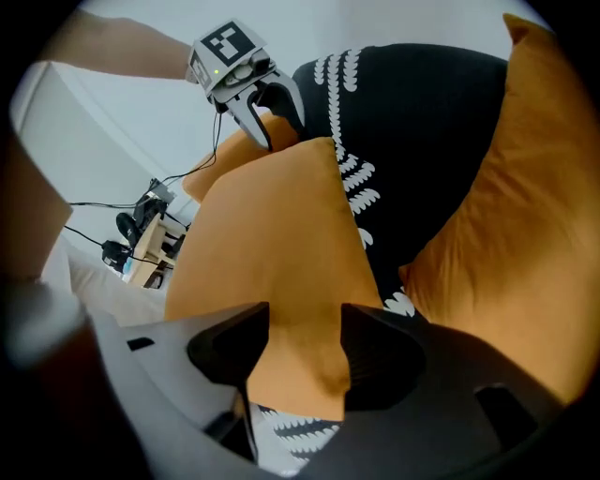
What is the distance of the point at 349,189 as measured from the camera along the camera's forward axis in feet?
1.135

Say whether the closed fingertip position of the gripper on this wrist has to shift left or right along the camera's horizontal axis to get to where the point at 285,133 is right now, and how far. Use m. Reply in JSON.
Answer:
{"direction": "left", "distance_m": 0.067}

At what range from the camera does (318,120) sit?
15.91 inches

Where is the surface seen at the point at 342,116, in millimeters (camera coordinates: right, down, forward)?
(110, -335, 317)

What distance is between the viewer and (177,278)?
7.50 inches

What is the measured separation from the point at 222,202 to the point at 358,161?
38.7 cm

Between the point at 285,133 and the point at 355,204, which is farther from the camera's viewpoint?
the point at 285,133

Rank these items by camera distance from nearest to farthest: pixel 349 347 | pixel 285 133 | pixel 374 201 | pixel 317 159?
1. pixel 349 347
2. pixel 317 159
3. pixel 374 201
4. pixel 285 133

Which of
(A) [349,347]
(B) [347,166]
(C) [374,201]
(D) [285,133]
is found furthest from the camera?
(D) [285,133]

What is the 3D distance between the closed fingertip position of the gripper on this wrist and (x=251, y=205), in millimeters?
170

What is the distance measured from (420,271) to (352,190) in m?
0.248

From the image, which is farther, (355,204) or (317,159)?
(355,204)

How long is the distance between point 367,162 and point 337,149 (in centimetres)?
12.7

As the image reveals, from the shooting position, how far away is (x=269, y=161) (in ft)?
0.941

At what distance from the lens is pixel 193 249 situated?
212 mm

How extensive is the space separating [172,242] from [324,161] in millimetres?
1694

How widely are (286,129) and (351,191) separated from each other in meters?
0.414

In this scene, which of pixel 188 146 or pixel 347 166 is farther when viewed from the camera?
pixel 188 146

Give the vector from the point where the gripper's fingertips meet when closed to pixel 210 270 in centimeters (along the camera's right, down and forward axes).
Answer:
(-12.3, -0.6, 6.8)

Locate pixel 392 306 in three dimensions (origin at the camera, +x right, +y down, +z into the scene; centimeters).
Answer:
(13.7, 10.7, 18.5)

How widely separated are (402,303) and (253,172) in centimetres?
37.0

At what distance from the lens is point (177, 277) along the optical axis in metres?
0.193

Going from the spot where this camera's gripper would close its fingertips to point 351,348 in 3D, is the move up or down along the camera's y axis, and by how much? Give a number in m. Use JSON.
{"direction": "down", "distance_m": 0.021}

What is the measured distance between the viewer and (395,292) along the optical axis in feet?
0.639

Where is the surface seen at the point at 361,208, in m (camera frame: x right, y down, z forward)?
(0.132, -0.064, 0.305)

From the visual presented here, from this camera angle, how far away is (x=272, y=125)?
0.474 m

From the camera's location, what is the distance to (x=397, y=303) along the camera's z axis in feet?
0.602
